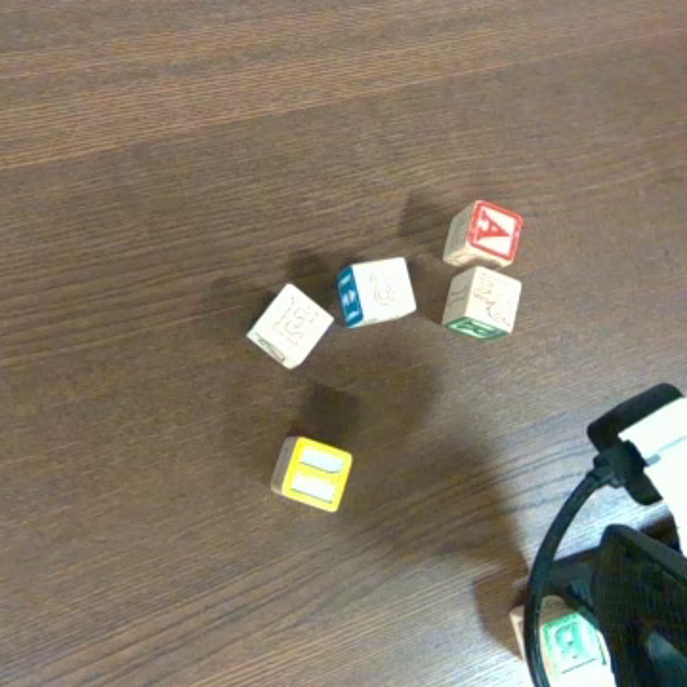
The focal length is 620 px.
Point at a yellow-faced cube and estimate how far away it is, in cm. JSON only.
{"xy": [315, 466], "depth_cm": 30.7}
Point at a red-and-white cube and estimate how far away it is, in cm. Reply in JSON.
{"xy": [485, 229], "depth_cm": 35.0}
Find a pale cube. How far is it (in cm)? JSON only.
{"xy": [289, 327], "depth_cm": 31.6}
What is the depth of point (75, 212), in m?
0.332
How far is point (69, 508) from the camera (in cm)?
30.7
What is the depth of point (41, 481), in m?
0.307
